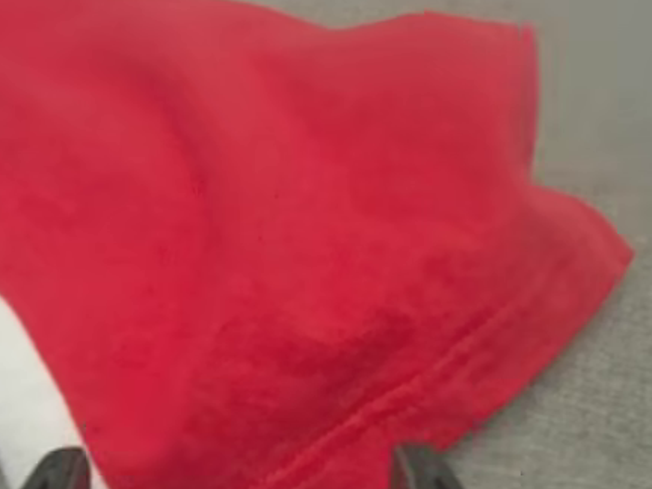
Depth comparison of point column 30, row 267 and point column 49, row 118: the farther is point column 49, row 118.
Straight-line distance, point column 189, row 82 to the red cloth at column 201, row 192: 33 millimetres.
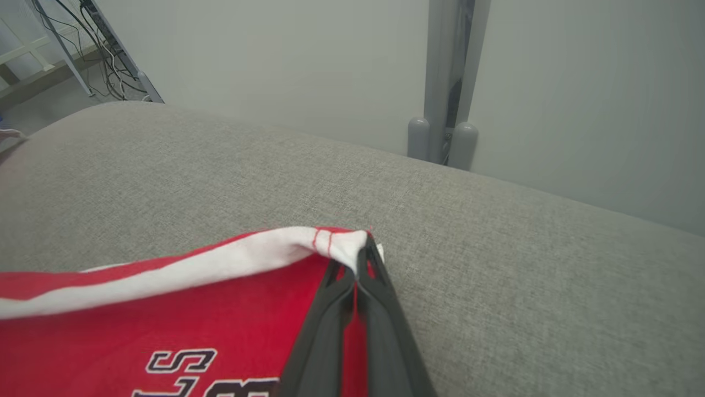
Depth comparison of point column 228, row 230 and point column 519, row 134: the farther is point column 519, row 134.
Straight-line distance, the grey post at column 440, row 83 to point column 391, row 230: 342 millimetres.
